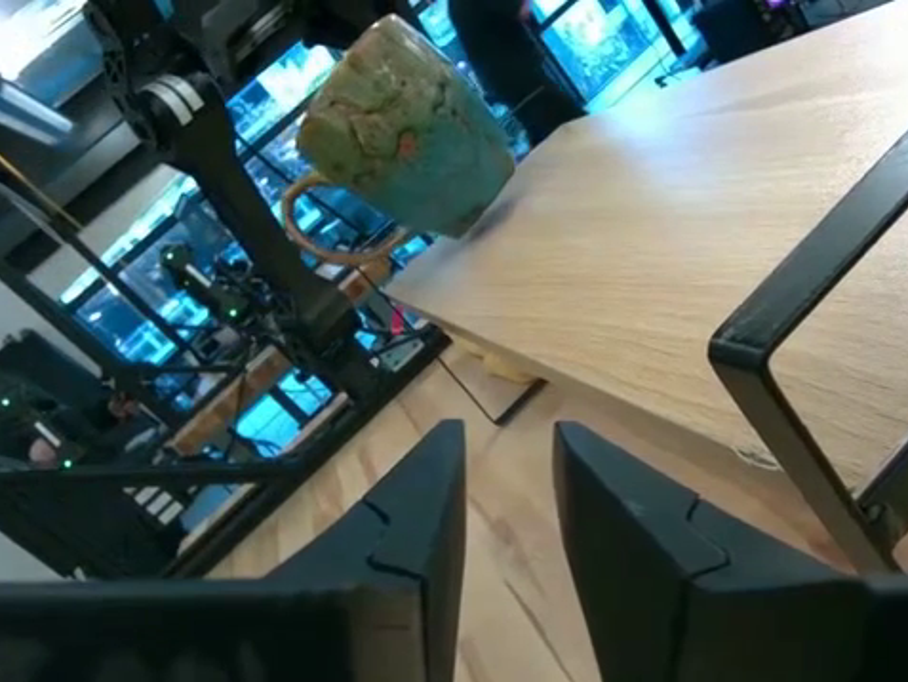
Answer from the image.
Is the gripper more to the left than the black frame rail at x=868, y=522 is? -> yes
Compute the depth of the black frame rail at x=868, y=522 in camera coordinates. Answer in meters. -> roughly 0.093 m
